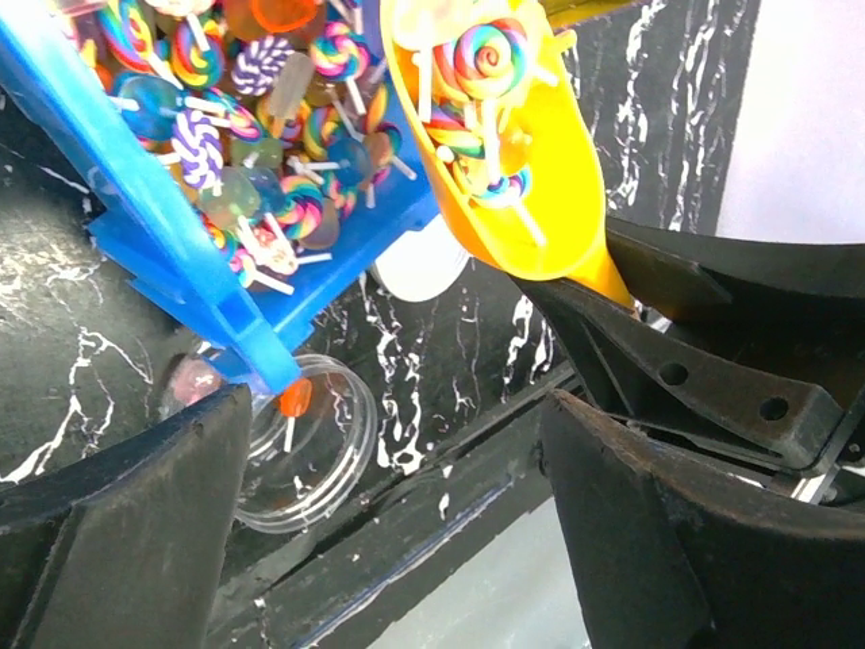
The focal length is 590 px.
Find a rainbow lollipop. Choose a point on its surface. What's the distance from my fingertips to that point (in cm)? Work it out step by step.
Where the fingertips would meet: at (393, 400), depth ≈ 14.9 cm
Rainbow lollipop: at (339, 54), depth ≈ 23.5 cm
Forward = object depth - fingertip depth = 23.5 - 14.9 = 8.6 cm
Right of the fingertips ≈ -2.3 cm
Down from the fingertips ≈ -12.9 cm
Distance = √(forward² + right² + down²) = √(8.6² + (-2.3)² + (-12.9)²) = 15.7 cm
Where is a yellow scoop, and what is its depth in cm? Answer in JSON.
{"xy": [562, 202], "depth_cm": 22.1}
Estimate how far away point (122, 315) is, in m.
0.25
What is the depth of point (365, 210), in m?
0.27
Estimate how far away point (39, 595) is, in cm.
6.4
